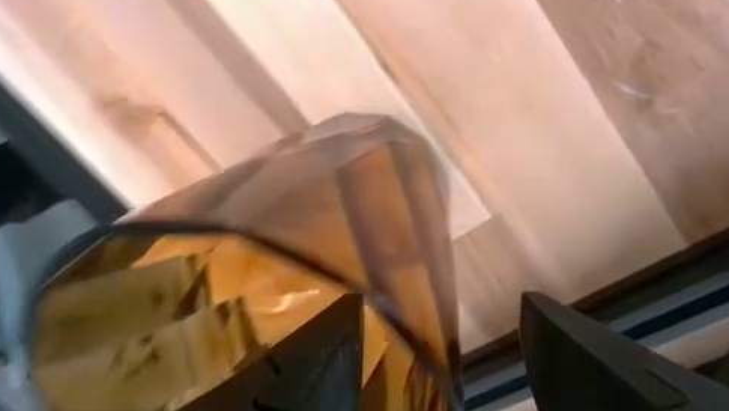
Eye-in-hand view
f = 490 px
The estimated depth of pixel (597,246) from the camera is 18.2cm.
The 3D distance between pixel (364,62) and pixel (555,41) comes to 6.4cm.
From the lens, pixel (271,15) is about 17.5cm away.
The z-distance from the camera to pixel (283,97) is 18.7cm.
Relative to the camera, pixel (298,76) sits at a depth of 18.2cm.
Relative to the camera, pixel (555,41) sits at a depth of 15.6cm.
